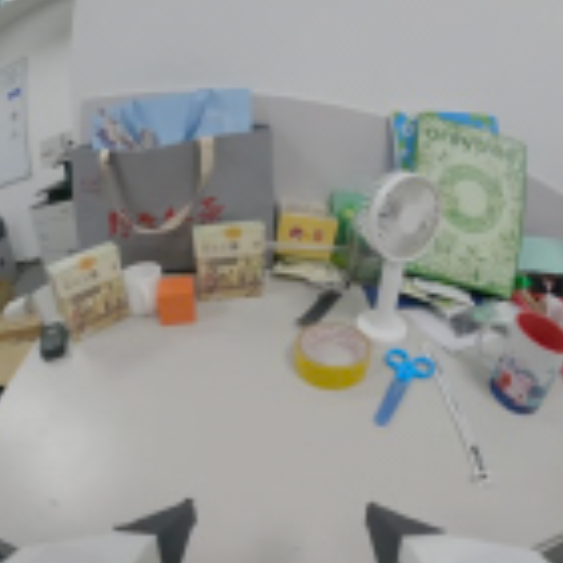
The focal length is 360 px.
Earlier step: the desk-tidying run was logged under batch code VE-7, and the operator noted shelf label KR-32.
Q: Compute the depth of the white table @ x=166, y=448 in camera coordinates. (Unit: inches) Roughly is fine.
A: about 11in
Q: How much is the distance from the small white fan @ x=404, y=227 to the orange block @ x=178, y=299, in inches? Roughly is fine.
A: about 12in
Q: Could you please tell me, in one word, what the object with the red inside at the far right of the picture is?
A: Mug
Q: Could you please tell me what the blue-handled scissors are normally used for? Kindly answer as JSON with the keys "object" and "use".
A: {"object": "scissors", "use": "cutting paper, tape and similar materials"}
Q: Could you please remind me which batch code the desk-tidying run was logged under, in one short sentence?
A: The run was logged under batch code VE-7.
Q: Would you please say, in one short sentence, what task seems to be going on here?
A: A gripper seems to be getting ready to handle items on a cluttered desk.
